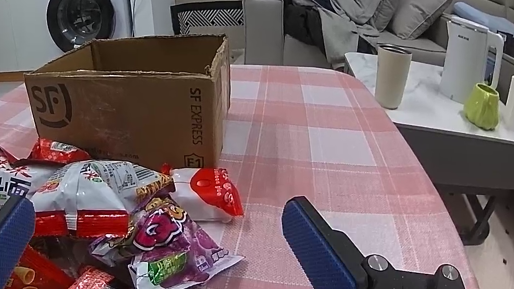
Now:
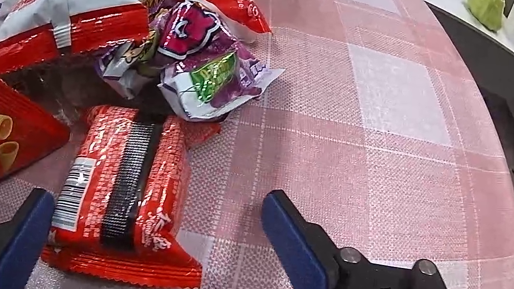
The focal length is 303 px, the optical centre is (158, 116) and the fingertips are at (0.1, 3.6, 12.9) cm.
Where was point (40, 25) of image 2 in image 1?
[57, 210]
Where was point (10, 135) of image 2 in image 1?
[32, 282]
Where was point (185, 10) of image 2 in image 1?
[158, 216]
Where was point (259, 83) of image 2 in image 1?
[213, 269]
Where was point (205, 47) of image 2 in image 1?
[167, 244]
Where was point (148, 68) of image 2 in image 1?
[125, 251]
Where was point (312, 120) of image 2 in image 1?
[268, 284]
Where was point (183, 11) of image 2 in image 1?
[156, 216]
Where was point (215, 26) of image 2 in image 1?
[177, 230]
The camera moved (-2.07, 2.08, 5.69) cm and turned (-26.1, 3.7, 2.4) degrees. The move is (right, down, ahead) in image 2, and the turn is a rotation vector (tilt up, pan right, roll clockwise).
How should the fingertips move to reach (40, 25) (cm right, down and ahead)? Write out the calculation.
Same point in image 1: (57, 210)
Lens distortion: too large to triangulate
Estimated depth ≈ 12.7 cm
Right of the camera ≈ -5.4 cm
Down from the camera ≈ -4.2 cm
From the fingertips = (right, down, depth) - fingertips = (-5.4, -4.2, 12.7) - (0.1, 3.6, 12.9) = (-5.5, -7.8, -0.2) cm
Would closing now pinch that exact spot? no
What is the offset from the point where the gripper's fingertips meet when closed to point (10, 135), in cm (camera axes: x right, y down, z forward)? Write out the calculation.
Same point in image 1: (32, 282)
Lens distortion: too large to triangulate
Estimated depth ≈ 13.1 cm
Right of the camera ≈ -7.0 cm
Down from the camera ≈ 0.9 cm
From the fingertips = (right, down, depth) - fingertips = (-7.0, 0.9, 13.1) - (0.1, 3.6, 12.9) = (-7.1, -2.7, 0.2) cm
Would closing now pinch that exact spot? no
